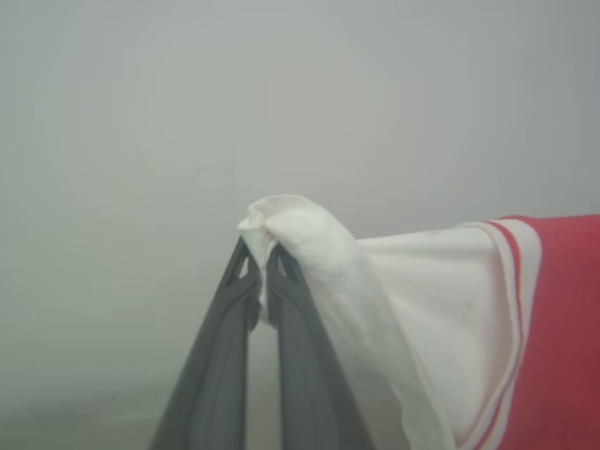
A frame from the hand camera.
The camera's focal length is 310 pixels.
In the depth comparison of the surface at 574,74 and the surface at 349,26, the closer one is the surface at 349,26.
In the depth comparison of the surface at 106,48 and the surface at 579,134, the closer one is the surface at 106,48.
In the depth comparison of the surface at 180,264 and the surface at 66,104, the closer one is the surface at 66,104.
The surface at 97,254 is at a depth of 0.400 meters.
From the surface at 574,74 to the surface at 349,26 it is 0.346 meters.
